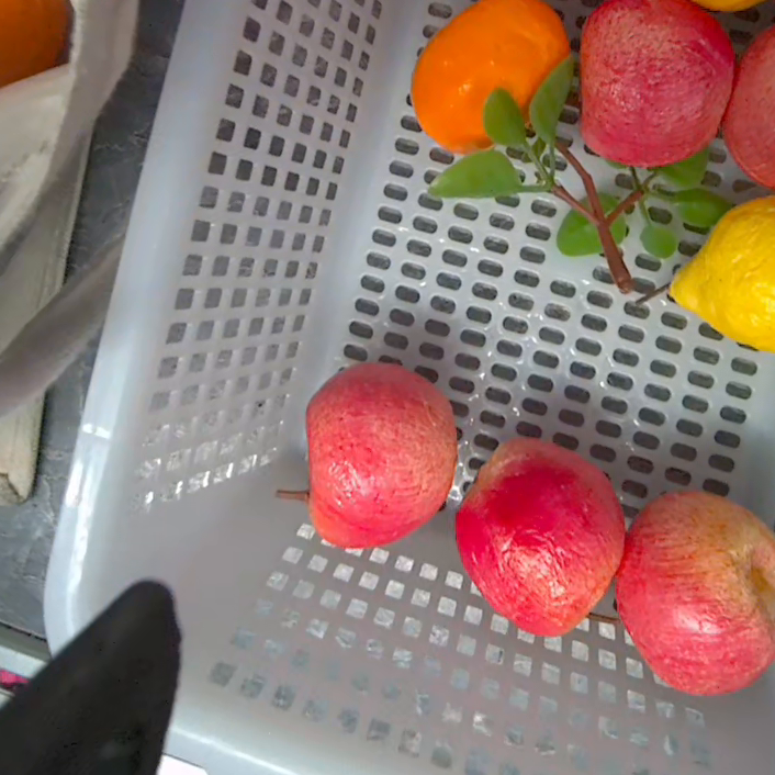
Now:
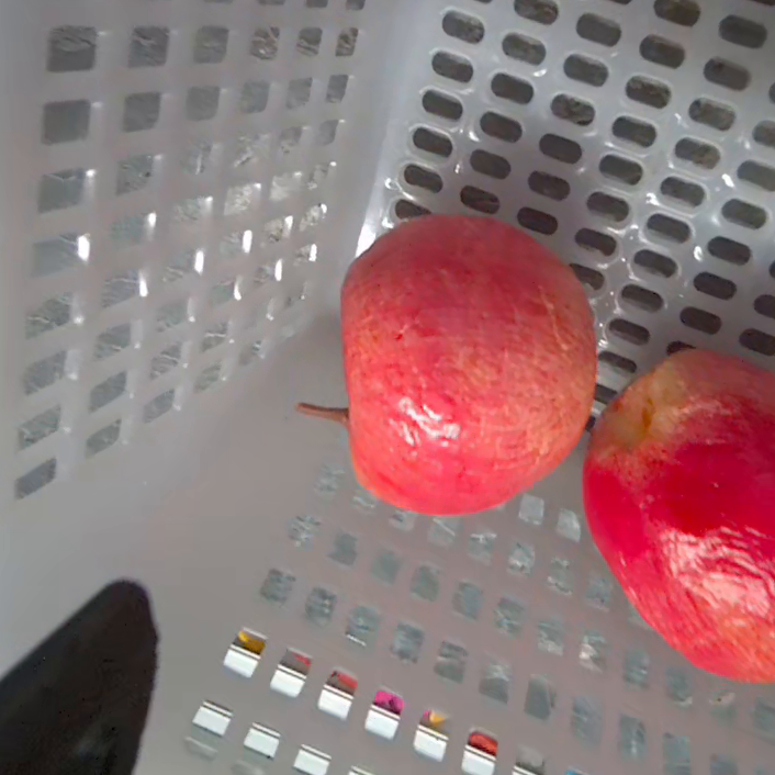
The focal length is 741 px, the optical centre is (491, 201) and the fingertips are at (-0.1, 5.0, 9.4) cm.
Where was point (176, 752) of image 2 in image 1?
[203, 684]
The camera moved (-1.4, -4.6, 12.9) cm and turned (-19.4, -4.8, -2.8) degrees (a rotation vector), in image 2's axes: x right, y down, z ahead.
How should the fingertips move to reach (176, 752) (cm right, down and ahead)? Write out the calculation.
Match in image 1: (203, 684)
Lens distortion: small
Corrected for the turn = (203, 684) rotated by (19.4, 4.8, 2.8) degrees = (292, 364)
Shift in y = 364 - 752 = -388 px
Pixels from centre = 364 - 201 = 163 px
Depth = (focal length * move down - pixels from centre * move ahead) / shift = (741 * (-4.6) - 163 * 12.9) / (-388) = (-3408.6 - 2102.7) / (-388) = -5511.3 / (-388) = 14.2 cm
Right of the camera ~ -6.1 cm
Down from the camera ~ 9.9 cm
From the fingertips = (right, down, depth) - fingertips = (-6.1, 9.9, 14.2) - (-0.1, 5.0, 9.4) = (-6.0, 4.9, 4.8) cm
Would the fingertips close on that exact spot? no
